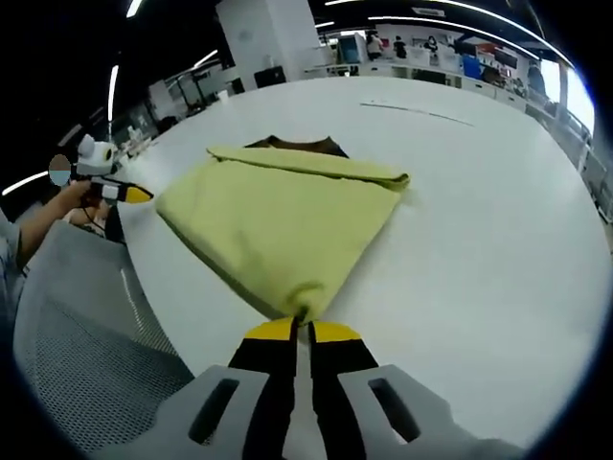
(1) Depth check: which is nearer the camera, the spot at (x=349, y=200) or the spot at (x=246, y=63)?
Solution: the spot at (x=349, y=200)
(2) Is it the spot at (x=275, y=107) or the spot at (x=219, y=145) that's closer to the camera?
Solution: the spot at (x=219, y=145)
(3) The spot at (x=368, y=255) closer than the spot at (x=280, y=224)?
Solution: yes
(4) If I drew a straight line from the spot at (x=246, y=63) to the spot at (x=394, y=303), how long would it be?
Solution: about 354.4 cm
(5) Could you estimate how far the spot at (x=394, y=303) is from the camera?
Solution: about 12.4 cm
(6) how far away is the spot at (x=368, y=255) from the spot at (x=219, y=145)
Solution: about 44.7 cm
